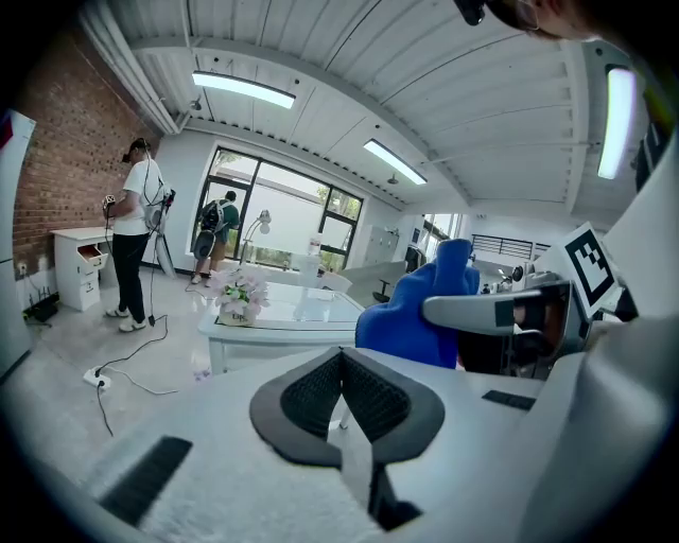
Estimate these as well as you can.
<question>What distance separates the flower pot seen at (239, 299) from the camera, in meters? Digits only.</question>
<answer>0.40</answer>
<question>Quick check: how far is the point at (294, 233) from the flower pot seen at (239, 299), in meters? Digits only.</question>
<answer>3.27</answer>
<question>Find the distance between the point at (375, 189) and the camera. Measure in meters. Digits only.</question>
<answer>3.64</answer>
